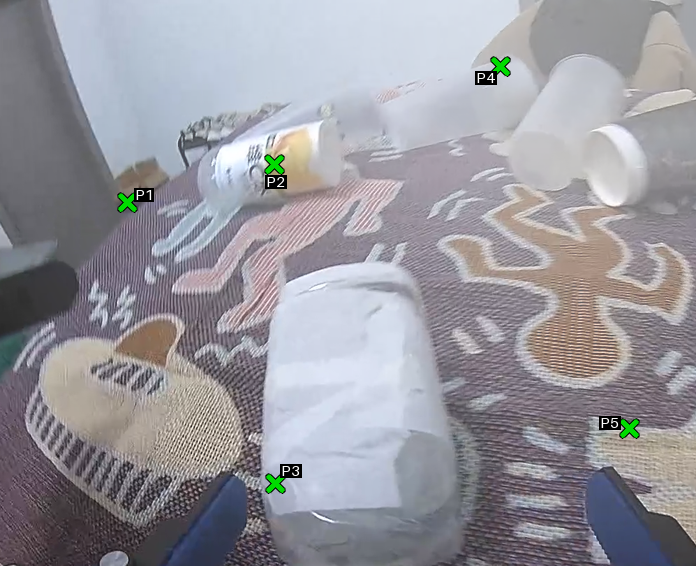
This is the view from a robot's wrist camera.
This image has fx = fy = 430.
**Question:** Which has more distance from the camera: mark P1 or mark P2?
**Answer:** Mark P1

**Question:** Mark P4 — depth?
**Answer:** About 39.6 cm

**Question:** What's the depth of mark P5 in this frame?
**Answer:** About 14.6 cm

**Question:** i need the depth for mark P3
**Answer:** About 11.2 cm

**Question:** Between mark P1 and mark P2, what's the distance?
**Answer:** About 266.3 cm

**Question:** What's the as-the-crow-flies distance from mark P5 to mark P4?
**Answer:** About 38.9 cm

